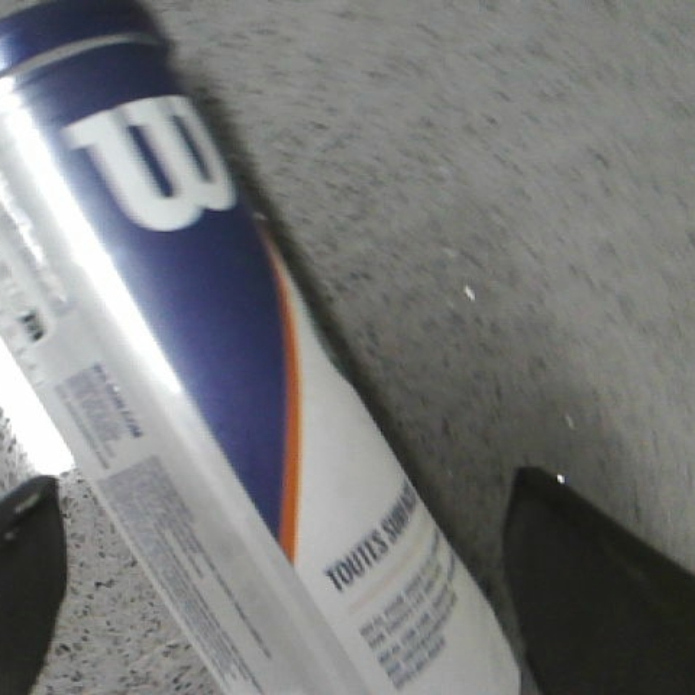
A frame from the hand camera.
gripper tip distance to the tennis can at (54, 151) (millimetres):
93
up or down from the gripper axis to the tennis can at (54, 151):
up
